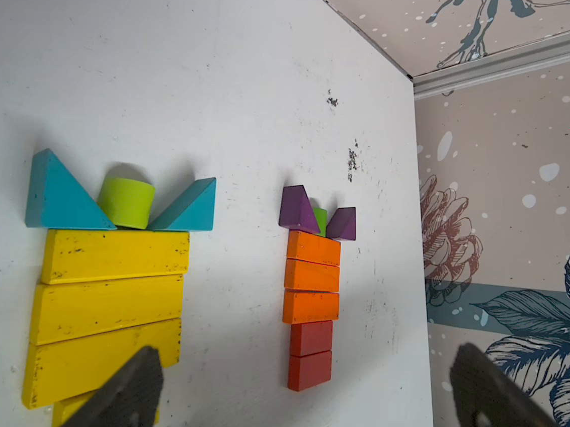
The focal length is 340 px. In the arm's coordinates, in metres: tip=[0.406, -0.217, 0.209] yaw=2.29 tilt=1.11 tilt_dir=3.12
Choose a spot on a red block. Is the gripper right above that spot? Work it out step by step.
Red block: pixel (309, 369)
Where the gripper would land: (61, 309)
Gap right in the image ≈ 0.243 m
Gap up in the image ≈ -0.081 m
Image right, in the arm's axes = (cos(yaw), sin(yaw)) = (cos(2.29), sin(2.29)) = (-0.659, 0.752)
Image up, in the arm's axes = (-sin(yaw), cos(yaw)) = (-0.752, -0.659)
Move = gap right * image right + gap up * image up = 0.243 * (-0.659, 0.752) + (-0.081) * (-0.752, -0.659) = (-0.099, 0.236) m
Target = tip + move = (0.406, -0.217) + (-0.099, 0.236) = (0.307, 0.019) m
Length of the move = sqrt((-0.099)^2 + 0.236^2) = 0.256 m
Lined up (within 0.02 m)? 0.256 >= 0.02, so no
